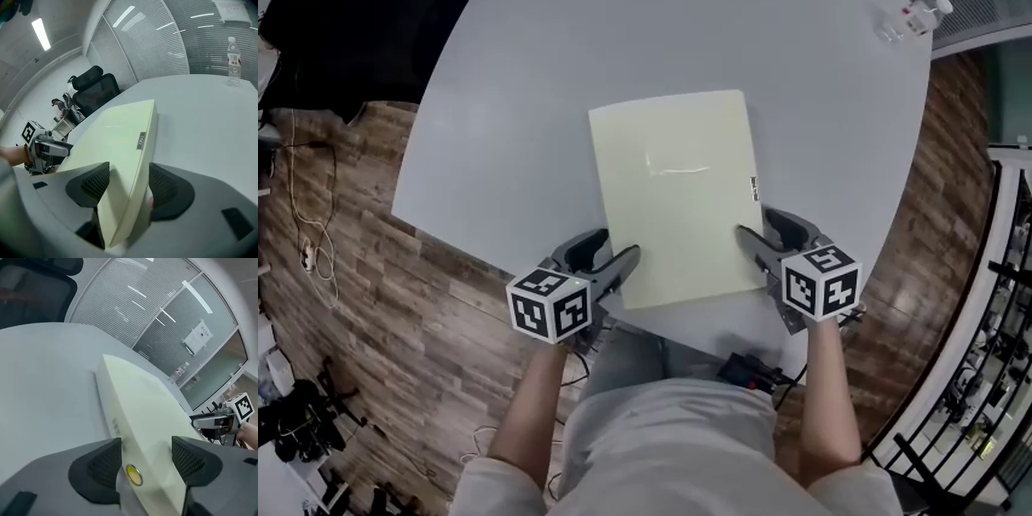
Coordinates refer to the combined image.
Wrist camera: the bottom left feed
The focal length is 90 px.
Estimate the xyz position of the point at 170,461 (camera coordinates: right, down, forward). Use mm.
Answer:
(47, 92, 79)

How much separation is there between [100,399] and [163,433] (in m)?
0.143

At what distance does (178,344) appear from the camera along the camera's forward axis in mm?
1140

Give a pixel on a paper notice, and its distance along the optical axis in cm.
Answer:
(199, 336), 100.6 cm

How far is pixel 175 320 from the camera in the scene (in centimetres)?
99.1

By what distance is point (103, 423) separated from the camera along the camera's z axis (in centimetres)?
15.3

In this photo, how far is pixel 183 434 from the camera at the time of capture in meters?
0.118

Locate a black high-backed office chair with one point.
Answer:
(32,286)

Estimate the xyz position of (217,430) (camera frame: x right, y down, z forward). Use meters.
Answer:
(0.279, 0.140, 0.176)

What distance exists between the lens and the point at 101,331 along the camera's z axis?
2.255 feet

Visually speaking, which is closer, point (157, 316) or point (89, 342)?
point (89, 342)

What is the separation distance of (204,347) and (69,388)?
1715 millimetres

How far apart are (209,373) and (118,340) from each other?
225.6 cm

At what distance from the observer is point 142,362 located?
663mm

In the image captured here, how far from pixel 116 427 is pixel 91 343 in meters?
0.412

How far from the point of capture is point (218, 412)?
198 mm

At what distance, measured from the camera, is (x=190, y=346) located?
3.640ft

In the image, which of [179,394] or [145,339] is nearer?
[179,394]

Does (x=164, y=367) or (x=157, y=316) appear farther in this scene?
(x=164, y=367)
